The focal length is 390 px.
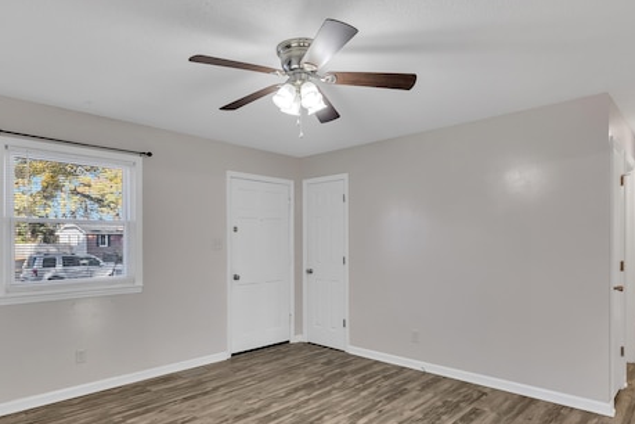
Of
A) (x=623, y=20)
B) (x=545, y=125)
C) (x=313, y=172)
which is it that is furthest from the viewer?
(x=313, y=172)

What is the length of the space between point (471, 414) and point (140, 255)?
10.7 feet

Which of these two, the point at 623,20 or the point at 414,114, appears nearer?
the point at 623,20

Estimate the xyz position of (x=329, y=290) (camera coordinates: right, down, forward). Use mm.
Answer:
(146, 1033, 5115)

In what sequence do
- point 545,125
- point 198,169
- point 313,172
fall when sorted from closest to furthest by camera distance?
point 545,125, point 198,169, point 313,172

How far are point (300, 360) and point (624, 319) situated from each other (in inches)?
126

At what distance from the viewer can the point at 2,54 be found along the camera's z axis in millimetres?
2387

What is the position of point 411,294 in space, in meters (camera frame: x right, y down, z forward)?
(1.01, 0.91, 4.33)

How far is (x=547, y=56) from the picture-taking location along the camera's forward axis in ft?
8.77

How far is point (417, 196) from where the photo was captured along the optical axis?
4.37 metres

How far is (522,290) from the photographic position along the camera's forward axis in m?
3.64

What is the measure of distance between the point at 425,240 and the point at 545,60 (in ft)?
6.65

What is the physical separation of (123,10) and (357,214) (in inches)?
134

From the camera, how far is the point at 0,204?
2.95 meters

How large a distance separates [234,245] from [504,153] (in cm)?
301

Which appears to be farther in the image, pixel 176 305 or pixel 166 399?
pixel 176 305

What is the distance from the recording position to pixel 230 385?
3643mm

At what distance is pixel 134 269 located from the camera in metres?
3.73

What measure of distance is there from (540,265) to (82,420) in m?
3.99

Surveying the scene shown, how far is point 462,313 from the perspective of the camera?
156 inches

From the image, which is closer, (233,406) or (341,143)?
(233,406)

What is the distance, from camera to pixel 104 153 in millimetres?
3557

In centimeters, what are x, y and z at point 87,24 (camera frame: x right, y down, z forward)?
(-125, -101, 210)
